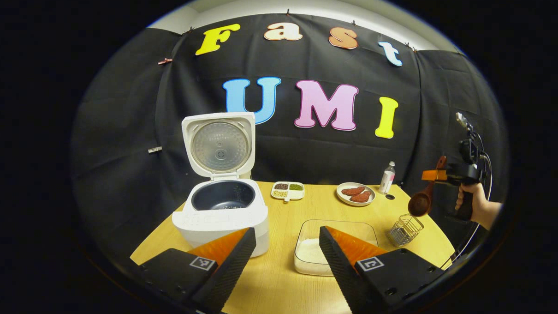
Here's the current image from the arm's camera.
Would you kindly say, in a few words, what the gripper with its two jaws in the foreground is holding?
Nothing; its jaws are open.

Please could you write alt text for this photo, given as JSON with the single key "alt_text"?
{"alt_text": "Fisheye view past two gripper jaws of a table with an open white cooker, food and containers, in front of a black cloth with colourful letters."}

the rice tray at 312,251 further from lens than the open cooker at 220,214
Yes.

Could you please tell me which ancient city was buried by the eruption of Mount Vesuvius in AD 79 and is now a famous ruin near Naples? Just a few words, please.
Pompeii

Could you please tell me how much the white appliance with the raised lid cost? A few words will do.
Can't tell from the photo.

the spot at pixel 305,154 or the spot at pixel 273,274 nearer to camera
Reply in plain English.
The spot at pixel 273,274 is closest.

